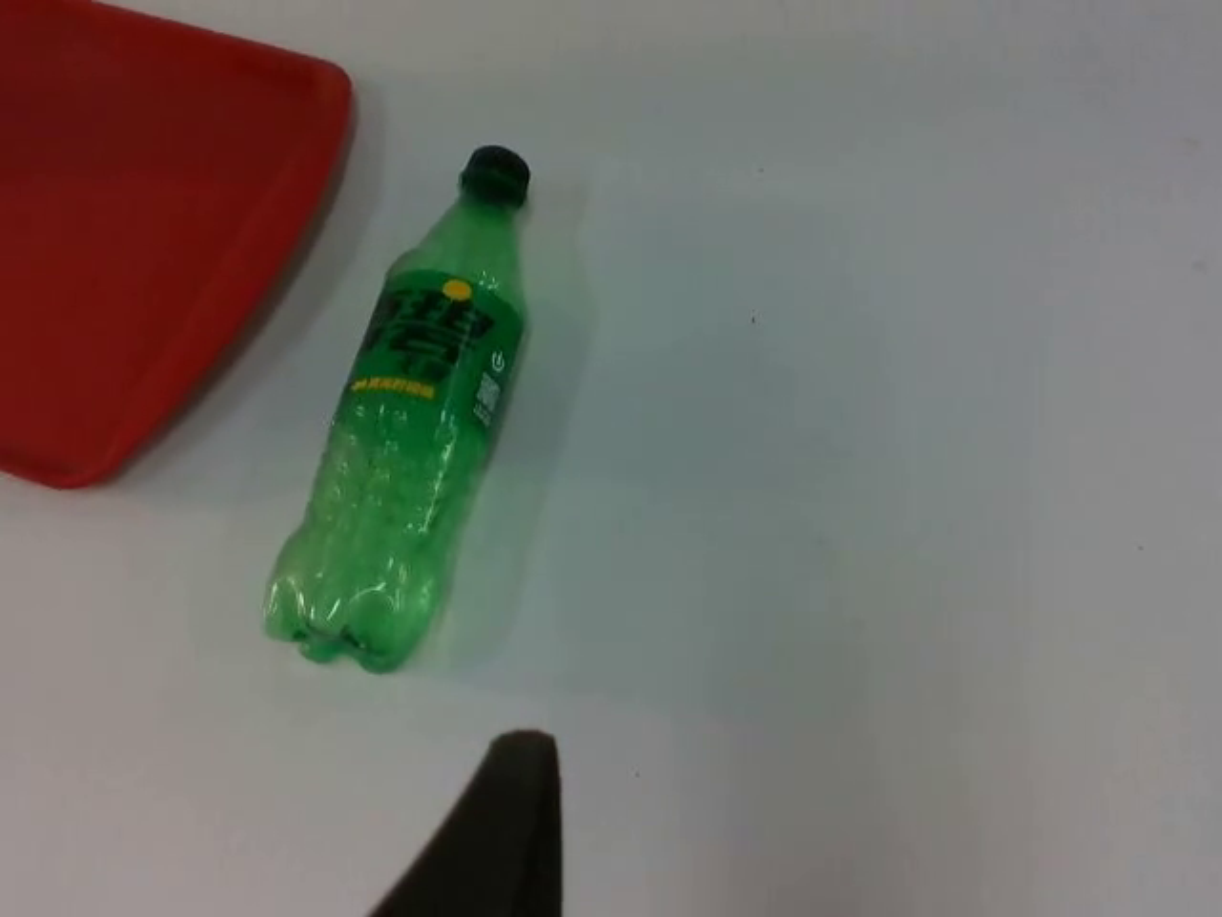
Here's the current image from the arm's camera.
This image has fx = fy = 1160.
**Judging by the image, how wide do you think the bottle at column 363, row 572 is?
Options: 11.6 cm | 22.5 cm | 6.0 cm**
6.0 cm

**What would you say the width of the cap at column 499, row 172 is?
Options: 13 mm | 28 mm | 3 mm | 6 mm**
28 mm

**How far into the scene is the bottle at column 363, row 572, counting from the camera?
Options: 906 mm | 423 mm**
423 mm

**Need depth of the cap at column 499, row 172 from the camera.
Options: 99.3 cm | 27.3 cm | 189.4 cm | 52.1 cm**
52.1 cm

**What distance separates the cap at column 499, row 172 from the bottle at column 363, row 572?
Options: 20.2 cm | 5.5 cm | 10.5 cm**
20.2 cm

